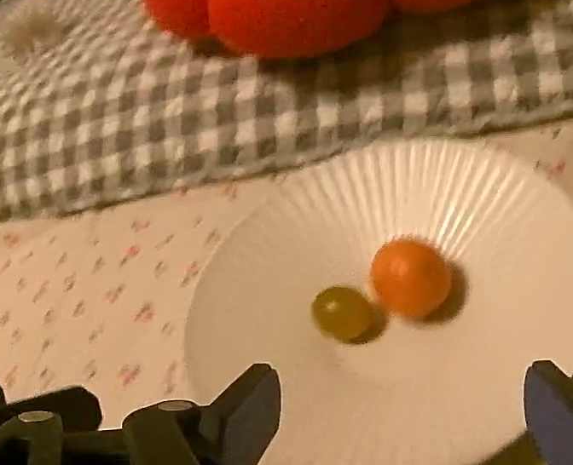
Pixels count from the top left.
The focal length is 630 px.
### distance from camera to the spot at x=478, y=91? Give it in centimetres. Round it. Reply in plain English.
Looks like 40 centimetres.

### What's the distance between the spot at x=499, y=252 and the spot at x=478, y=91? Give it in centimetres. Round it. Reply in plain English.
It's about 13 centimetres.

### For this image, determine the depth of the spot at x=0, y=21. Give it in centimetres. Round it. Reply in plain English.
That's 67 centimetres.

